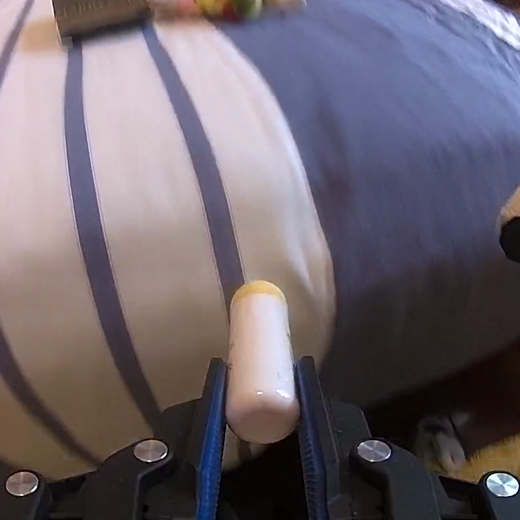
Can you tell how far the white tube @ x=261, y=406 is from the camera? No need to be exact.
10 cm or so.

